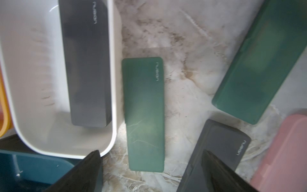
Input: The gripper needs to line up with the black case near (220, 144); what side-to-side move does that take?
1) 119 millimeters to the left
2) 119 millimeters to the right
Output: 2
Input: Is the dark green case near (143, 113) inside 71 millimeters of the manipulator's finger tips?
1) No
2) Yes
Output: 1
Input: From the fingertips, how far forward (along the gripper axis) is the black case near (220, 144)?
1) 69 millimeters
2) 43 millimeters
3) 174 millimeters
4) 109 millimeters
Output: 1
